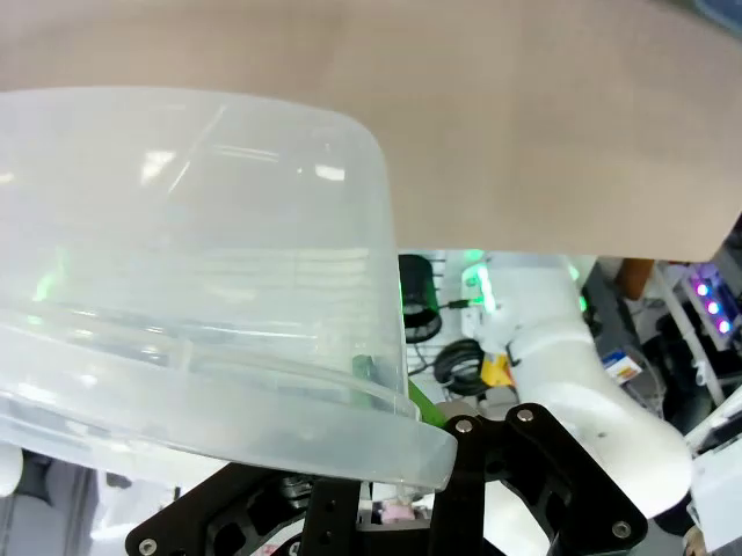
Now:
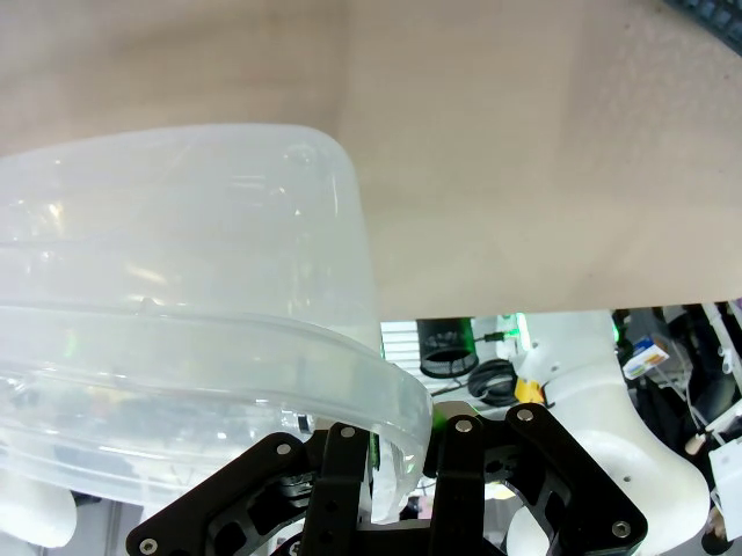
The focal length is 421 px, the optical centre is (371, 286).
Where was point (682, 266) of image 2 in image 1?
[641, 209]
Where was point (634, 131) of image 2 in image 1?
[575, 51]
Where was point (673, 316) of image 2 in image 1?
[646, 338]
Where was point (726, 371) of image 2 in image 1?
[700, 383]
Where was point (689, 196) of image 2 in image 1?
[638, 125]
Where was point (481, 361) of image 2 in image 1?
[445, 331]
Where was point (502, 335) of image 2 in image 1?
[466, 302]
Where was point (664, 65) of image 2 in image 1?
out of view
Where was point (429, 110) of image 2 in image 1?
[388, 18]
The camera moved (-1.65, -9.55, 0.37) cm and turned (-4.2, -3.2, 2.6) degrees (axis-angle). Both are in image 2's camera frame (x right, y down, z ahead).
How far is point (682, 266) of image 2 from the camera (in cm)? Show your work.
Same point in image 1: (641, 209)
Lens distortion: too large to triangulate
Estimated depth ~ 32.9 cm
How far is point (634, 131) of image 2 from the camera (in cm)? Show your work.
Same point in image 1: (575, 51)
Lens distortion: too large to triangulate
Estimated depth ~ 22.3 cm
